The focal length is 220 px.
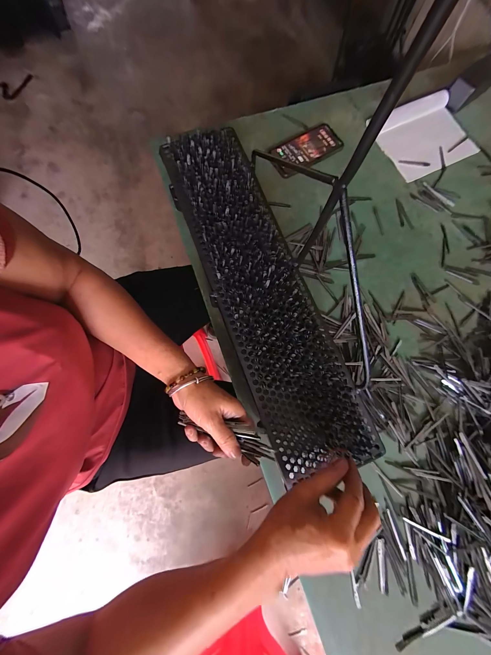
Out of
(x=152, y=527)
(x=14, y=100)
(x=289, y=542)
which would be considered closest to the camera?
(x=289, y=542)

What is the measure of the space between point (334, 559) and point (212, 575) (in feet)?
0.411

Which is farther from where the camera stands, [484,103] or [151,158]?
[151,158]

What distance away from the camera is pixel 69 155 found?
128.5cm

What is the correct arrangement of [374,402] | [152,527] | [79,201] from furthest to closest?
[79,201] → [152,527] → [374,402]

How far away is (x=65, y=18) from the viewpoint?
1477 mm

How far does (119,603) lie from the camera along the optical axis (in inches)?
9.79

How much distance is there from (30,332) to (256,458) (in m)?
0.275

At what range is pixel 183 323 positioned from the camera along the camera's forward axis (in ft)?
1.782

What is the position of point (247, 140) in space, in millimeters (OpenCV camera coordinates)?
(4, -401, 482)

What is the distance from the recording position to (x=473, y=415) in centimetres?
37.6

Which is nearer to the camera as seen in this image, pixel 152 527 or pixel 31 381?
pixel 31 381

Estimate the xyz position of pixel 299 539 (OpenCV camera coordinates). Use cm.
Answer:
(4.9, 19.4, 20.5)

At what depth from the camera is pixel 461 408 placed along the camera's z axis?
0.382 metres

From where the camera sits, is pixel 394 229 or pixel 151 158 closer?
pixel 394 229

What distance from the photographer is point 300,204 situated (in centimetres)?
47.2

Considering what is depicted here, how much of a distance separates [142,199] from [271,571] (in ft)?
4.674

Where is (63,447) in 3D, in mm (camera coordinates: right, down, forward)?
(-184, 121, 227)

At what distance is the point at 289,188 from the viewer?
0.482 metres

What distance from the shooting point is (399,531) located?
1.119 ft

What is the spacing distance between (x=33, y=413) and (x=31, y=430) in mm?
14

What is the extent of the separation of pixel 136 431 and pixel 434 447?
0.505 m

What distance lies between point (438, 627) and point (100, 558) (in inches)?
40.27
